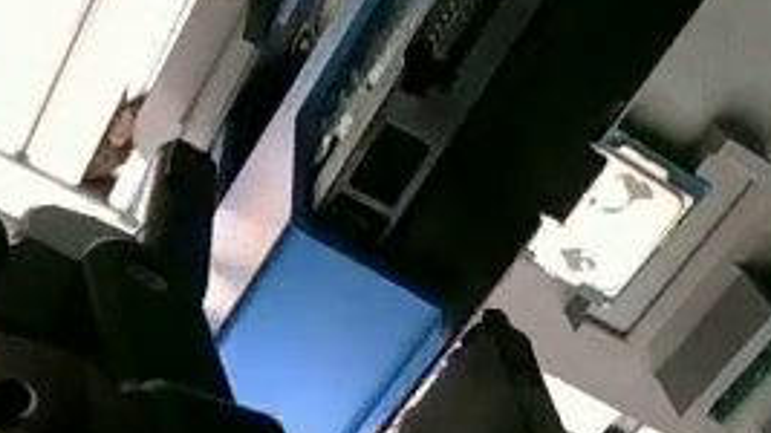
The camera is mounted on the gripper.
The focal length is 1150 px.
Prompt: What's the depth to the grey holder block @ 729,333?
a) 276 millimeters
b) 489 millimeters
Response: a

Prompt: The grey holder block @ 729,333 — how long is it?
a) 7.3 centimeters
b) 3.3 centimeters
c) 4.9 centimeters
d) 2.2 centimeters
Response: b

